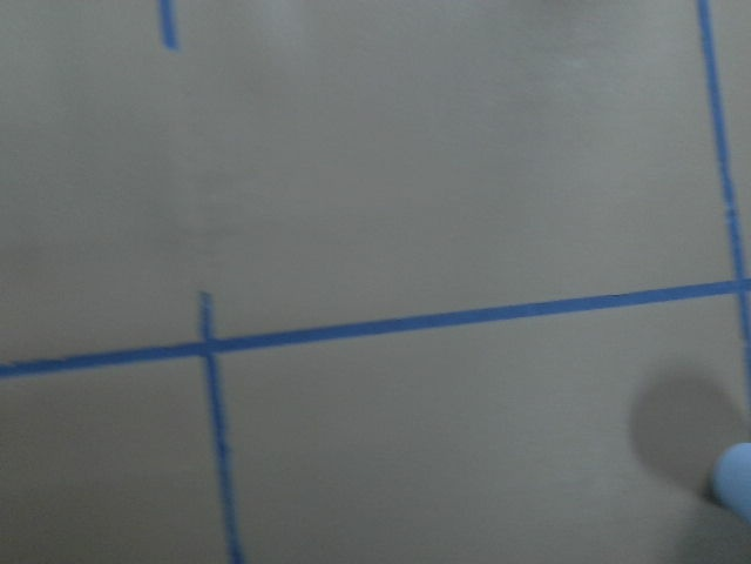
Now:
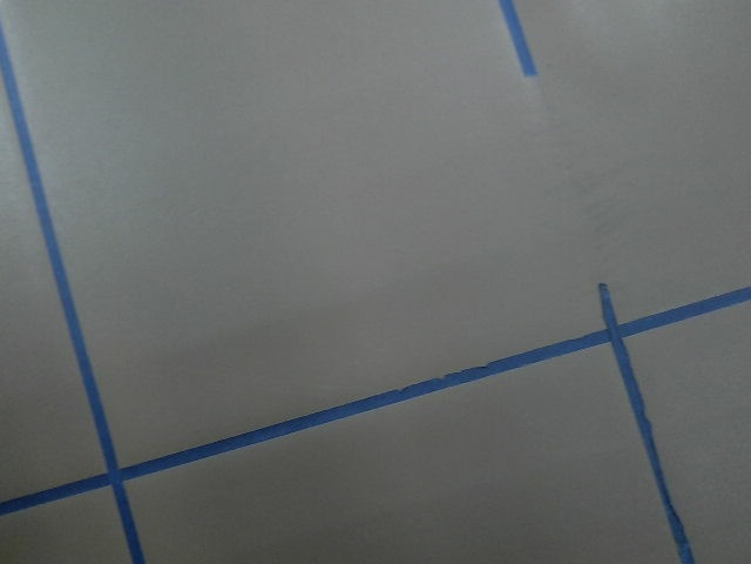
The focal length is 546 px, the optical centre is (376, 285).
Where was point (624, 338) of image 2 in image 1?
[214, 354]
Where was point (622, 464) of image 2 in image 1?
[187, 486]
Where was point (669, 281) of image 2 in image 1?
[275, 302]
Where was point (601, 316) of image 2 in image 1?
[195, 325]
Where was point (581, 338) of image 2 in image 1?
[169, 347]
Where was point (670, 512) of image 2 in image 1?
[227, 542]
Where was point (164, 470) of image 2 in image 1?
out of view
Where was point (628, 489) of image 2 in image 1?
[188, 512]
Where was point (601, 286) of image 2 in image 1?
[202, 294]
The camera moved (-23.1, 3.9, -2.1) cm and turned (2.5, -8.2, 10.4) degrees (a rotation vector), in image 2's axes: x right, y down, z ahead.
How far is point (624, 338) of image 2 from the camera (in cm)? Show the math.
In image 1: (214, 354)
Lens distortion: small
With the camera's turn undone = (214, 354) rotated by (-2.5, 8.2, -10.4) degrees = (312, 396)
Disparity in x = 312 - 624 = -312 px
Pixels from centre = 312 - 376 = -64 px
Depth = (focal length × move right - pixels from centre × move ahead) / disparity = (546 × (-23.1) - (-64) × (-2.1)) / (-312) = (-12612.6 - 134.4) / (-312) = -12747 / (-312) = 40.9 cm
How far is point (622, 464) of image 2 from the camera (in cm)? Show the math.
In image 1: (187, 486)
Lens distortion: small
With the camera's turn undone = (187, 486) rotated by (-2.5, 8.2, -10.4) degrees = (308, 530)
Disparity in x = 308 - 622 = -314 px
Pixels from centre = 308 - 376 = -68 px
Depth = (focal length × move right - pixels from centre × move ahead) / disparity = (546 × (-23.1) - (-68) × (-2.1)) / (-314) = (-12612.6 - 142.8) / (-314) = -12755.4 / (-314) = 40.6 cm
